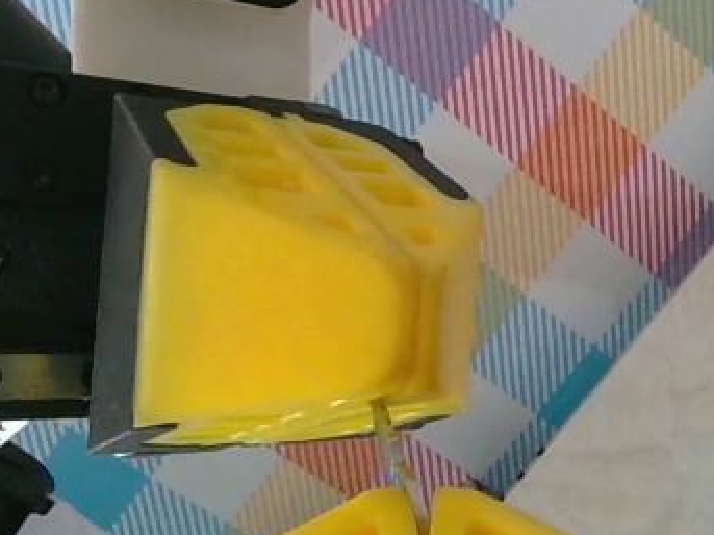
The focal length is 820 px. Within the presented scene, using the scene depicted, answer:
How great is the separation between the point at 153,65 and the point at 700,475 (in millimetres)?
485

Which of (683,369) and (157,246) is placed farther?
(683,369)

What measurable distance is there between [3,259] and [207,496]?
689 mm

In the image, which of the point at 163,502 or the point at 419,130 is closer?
the point at 419,130

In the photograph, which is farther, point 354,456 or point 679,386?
point 354,456

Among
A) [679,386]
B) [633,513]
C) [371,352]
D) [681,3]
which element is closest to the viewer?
[371,352]

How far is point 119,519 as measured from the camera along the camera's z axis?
797 millimetres

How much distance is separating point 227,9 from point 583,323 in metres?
0.661

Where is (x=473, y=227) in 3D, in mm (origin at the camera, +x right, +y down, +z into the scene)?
(16, -5, 112)

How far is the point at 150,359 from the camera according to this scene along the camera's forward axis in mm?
103

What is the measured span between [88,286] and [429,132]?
583mm

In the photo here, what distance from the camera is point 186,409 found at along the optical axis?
102mm

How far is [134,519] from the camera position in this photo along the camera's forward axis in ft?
2.617

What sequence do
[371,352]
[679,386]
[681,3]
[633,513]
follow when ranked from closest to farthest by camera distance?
[371,352], [633,513], [679,386], [681,3]

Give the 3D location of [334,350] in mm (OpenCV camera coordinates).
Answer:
(-2, 10, 95)

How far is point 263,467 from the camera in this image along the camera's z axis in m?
0.793

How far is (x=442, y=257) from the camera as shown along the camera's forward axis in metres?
0.097

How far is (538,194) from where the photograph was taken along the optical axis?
2.410ft

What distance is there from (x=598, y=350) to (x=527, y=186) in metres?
0.179

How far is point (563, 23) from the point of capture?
27.34 inches

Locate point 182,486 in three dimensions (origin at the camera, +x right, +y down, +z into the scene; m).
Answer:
(-0.163, 0.205, 0.792)

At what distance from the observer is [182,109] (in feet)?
0.437

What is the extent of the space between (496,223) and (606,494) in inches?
10.05
